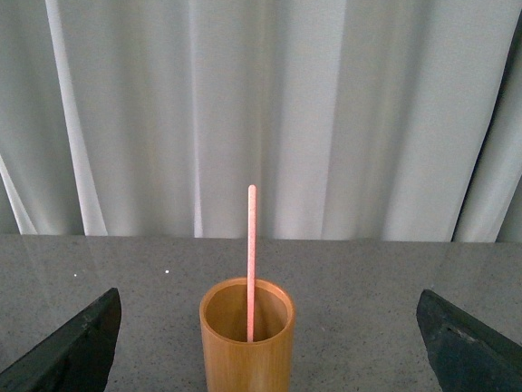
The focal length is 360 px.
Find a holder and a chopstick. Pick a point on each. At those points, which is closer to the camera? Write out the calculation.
Holder: at (245, 367), depth ≈ 29.3 cm
Chopstick: at (251, 259), depth ≈ 34.0 cm
Compare the depths: 29.3 < 34.0
Answer: holder
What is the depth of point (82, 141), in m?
0.553
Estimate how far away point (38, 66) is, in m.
0.545
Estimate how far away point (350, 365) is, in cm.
41.6
